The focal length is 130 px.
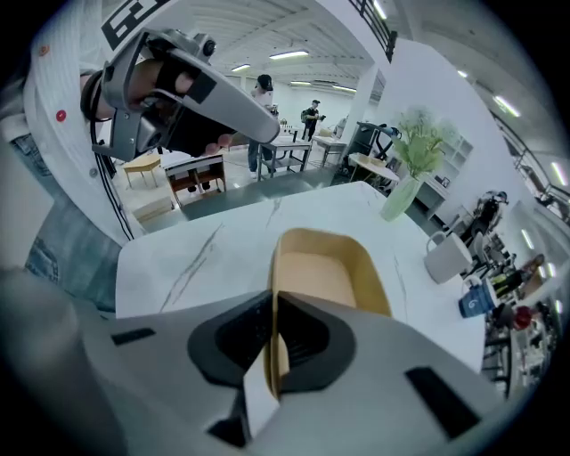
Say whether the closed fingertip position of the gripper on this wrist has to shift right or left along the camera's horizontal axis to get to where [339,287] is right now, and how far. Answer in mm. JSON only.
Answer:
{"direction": "right", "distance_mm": 82}

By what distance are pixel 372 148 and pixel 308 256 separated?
251.7 cm

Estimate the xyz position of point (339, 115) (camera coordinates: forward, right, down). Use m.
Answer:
(3.074, 1.836, -3.303)

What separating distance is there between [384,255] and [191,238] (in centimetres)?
34.6

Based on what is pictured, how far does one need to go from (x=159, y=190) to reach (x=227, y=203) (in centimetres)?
127.5

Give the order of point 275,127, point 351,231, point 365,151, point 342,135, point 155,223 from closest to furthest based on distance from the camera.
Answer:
point 275,127
point 351,231
point 155,223
point 365,151
point 342,135

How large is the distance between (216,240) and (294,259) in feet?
0.394

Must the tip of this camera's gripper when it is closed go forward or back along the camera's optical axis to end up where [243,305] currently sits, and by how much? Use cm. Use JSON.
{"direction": "back", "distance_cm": 2.7}

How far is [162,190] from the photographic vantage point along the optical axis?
1.643 m

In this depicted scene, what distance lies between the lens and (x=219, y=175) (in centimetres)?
143.8

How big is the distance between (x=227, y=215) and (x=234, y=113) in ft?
0.574

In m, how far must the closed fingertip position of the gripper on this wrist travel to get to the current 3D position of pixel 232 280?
0.073

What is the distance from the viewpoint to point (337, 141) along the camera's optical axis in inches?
95.33

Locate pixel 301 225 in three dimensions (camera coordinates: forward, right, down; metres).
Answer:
(0.241, 0.043, -0.002)

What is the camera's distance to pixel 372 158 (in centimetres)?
101.9

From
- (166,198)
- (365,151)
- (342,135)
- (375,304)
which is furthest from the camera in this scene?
(342,135)

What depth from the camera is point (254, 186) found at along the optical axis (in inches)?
71.39

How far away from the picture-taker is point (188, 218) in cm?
128.3

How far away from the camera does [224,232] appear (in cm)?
20.5

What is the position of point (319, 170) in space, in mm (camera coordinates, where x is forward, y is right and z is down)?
(2492, 829, -1124)

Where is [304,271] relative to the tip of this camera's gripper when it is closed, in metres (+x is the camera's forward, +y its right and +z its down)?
(0.045, 0.038, -0.001)

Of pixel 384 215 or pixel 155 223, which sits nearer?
pixel 384 215

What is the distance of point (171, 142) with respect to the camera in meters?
0.109

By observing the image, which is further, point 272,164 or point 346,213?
point 272,164

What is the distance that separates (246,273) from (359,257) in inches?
5.74

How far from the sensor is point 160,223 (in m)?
1.181

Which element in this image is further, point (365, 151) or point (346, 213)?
point (365, 151)
